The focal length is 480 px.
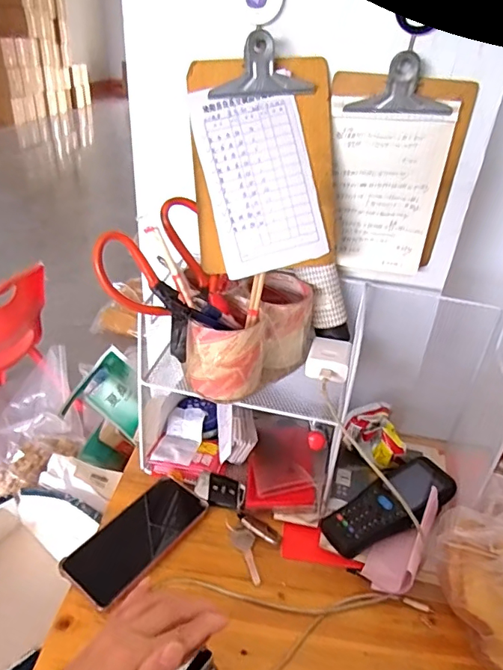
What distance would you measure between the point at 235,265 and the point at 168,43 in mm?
244

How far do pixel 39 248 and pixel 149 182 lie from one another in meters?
2.004

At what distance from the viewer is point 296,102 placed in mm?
487

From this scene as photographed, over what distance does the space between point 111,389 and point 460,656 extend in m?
0.727

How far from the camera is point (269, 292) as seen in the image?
60.7cm

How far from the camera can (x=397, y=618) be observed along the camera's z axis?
0.501m

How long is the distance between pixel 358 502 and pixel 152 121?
50.0cm

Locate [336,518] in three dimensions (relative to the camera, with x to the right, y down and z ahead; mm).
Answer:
(95, 205, 538)

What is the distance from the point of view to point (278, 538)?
0.562 m

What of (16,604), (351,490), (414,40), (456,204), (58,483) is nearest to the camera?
(414,40)

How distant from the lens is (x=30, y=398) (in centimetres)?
111.5

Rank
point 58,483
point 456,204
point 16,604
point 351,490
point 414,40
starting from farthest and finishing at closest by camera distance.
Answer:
point 58,483 > point 16,604 > point 351,490 > point 456,204 > point 414,40

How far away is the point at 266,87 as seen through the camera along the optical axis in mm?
475

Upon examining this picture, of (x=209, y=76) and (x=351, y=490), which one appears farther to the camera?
(x=351, y=490)

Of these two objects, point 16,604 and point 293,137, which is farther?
point 16,604

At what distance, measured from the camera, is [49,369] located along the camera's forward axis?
44.82 inches

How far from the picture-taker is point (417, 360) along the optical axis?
0.654 meters

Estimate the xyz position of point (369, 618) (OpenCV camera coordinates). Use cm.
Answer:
(12.2, 29.5, 50.0)

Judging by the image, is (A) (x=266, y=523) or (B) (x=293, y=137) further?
(A) (x=266, y=523)

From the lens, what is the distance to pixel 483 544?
47.2 cm

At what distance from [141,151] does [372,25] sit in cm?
28.1

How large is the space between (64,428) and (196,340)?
0.688 m

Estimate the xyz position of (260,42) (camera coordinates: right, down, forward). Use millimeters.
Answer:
(8, -283, 466)
